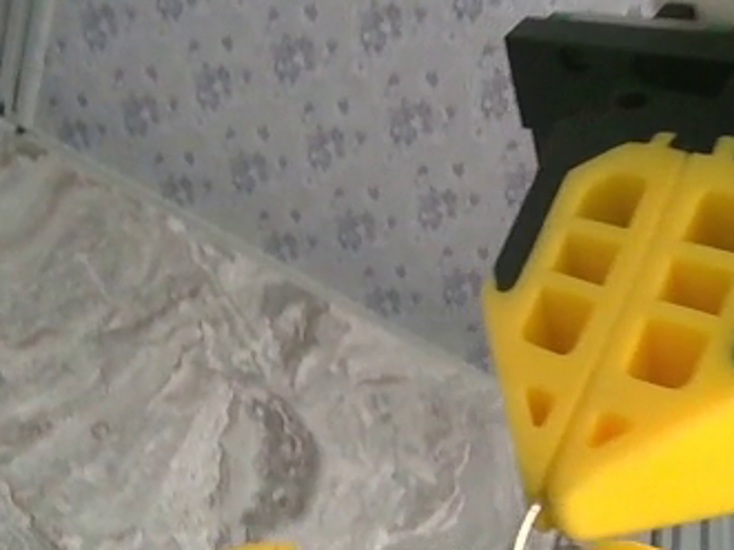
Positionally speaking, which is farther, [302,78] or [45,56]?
[45,56]

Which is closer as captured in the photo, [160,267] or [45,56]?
[160,267]

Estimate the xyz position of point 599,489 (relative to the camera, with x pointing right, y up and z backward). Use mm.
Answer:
(35, -32, -128)

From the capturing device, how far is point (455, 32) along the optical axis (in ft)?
2.32

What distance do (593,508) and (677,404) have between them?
2.1 centimetres

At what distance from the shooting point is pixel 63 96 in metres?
0.86

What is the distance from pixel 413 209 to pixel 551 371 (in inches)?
26.77

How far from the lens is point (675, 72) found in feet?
0.52

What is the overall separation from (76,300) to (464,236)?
0.34 m

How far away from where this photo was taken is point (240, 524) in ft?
1.95

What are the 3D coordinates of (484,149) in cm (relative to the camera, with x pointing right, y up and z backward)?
(10.4, 11.0, -75.7)

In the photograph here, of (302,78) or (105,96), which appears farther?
(105,96)

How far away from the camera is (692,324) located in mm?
130

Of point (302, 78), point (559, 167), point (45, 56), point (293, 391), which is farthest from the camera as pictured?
point (45, 56)

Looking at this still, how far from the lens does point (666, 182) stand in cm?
14.3

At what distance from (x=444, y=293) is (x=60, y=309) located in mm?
354

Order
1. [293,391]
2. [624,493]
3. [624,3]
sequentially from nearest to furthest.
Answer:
[624,493] → [624,3] → [293,391]

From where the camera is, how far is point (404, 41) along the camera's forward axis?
72.5cm

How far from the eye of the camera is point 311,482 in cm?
65.7

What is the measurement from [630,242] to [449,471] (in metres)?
0.60

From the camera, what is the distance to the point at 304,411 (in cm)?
70.3

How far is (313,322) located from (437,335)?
16.0cm

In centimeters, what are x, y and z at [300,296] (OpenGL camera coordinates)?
(-5.9, -1.9, -79.6)
